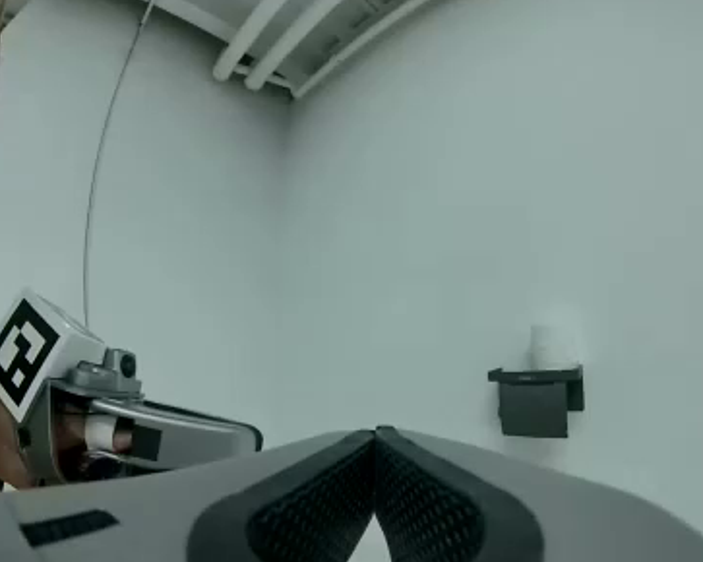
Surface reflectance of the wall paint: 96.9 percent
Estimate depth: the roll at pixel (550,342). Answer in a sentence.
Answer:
That's 52.2 centimeters.
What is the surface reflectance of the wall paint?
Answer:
96.9 percent
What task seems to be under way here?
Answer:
Possibly handling a roll at a wall holder
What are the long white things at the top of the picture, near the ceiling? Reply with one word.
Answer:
Pipes
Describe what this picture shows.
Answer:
A closed gripper points toward a pale wall with a dark holder and a white roll on it, while another gripper-like device with a black and white marker is at the left and pipes run along the ceiling.
